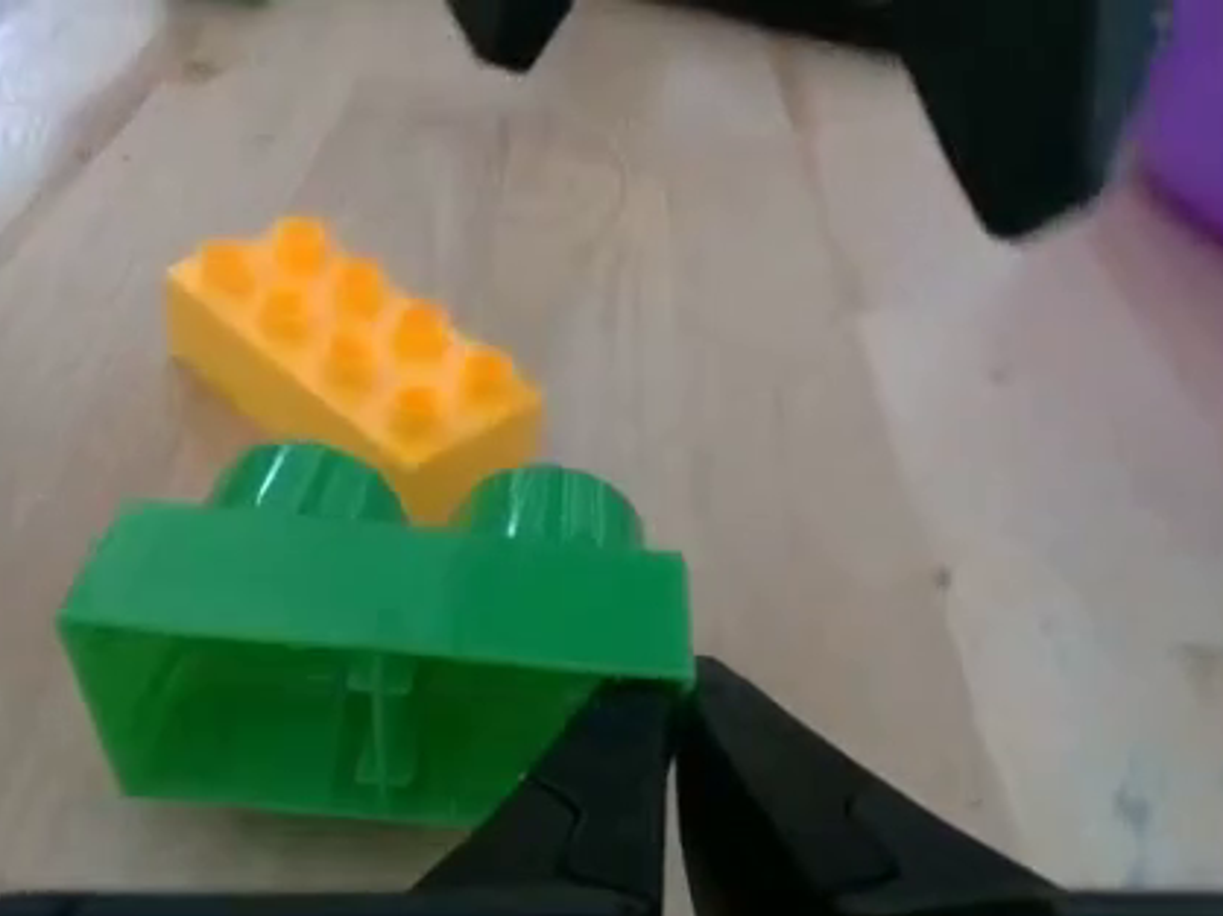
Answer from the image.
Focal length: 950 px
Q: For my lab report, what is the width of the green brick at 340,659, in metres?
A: Looks like 0.039 m.
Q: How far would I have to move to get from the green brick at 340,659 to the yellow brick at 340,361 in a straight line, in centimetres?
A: Around 6.5 cm, point to point.
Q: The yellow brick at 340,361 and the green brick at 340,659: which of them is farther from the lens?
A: My answer is the yellow brick.
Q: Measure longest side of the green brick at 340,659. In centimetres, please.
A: My estimate is 6.4 cm.
